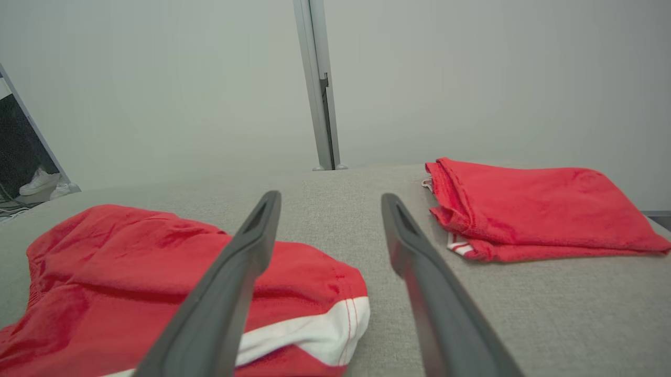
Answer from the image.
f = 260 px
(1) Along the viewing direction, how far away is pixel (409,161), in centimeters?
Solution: 74.1
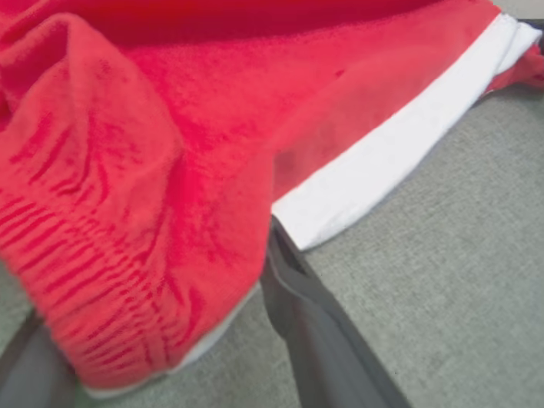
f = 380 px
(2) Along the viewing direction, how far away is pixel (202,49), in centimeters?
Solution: 13.6
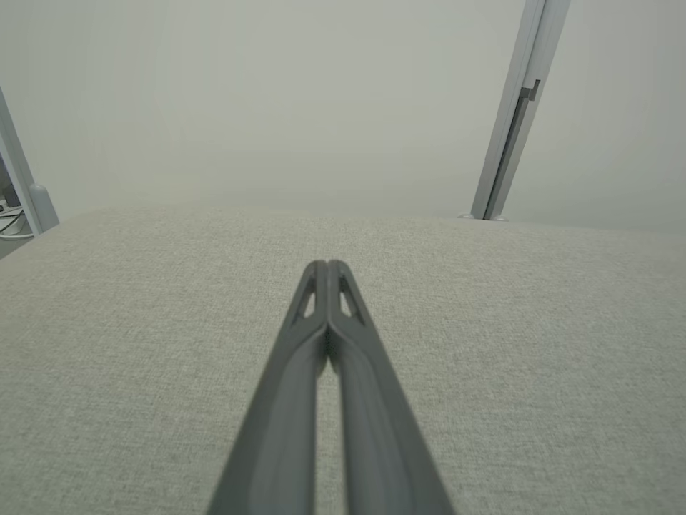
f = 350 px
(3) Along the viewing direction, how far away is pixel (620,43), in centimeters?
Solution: 55.9
